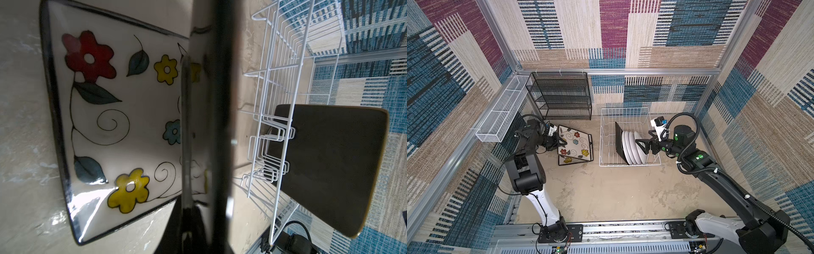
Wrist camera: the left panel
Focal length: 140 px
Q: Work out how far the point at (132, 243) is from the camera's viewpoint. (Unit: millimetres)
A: 202 millimetres
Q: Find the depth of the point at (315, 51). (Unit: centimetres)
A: 67.4 centimetres
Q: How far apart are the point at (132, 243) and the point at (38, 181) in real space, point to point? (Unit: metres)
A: 0.142 metres
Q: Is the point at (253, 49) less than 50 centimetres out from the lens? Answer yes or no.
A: yes
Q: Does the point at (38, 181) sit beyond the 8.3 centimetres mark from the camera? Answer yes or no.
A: yes
